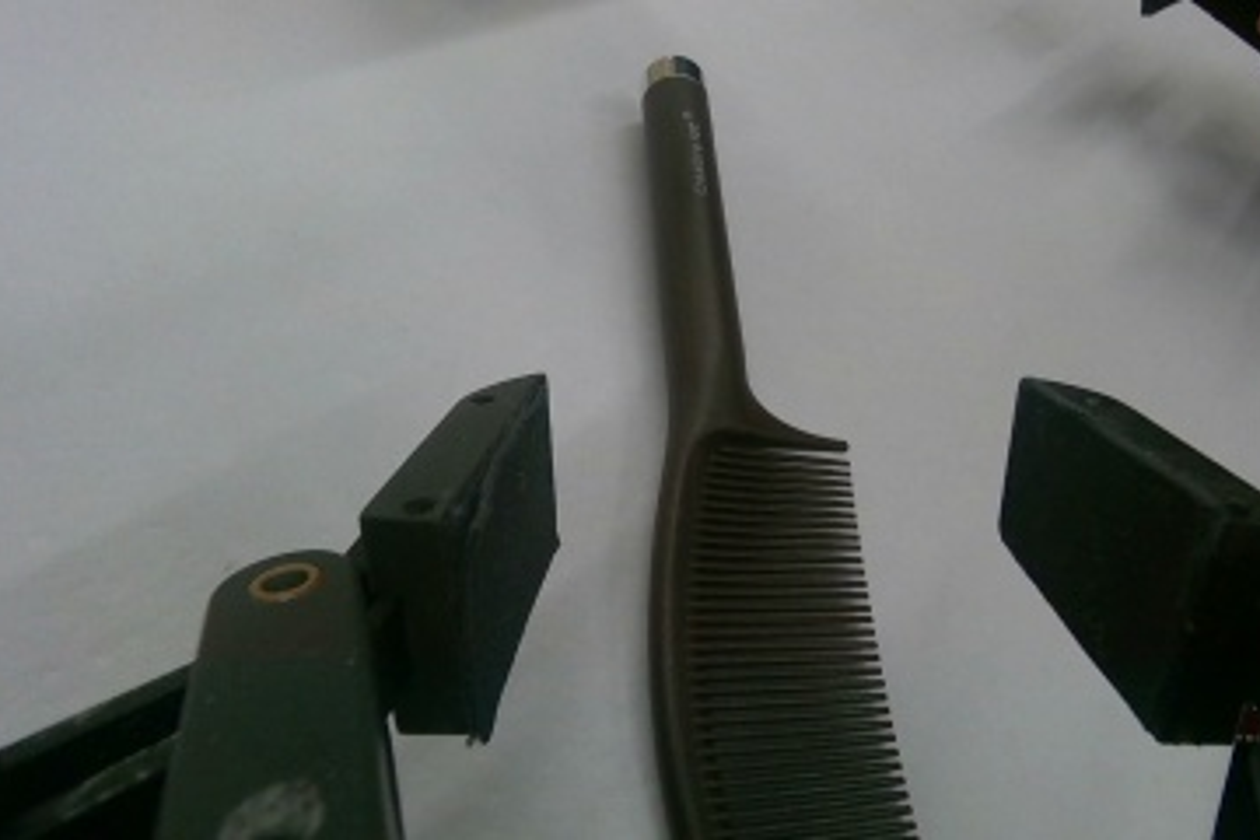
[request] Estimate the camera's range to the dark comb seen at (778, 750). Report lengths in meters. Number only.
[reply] 0.145
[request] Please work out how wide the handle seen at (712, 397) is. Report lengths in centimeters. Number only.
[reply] 1.8
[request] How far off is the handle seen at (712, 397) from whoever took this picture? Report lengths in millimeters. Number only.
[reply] 167
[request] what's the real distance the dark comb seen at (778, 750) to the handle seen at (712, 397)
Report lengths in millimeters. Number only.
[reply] 73
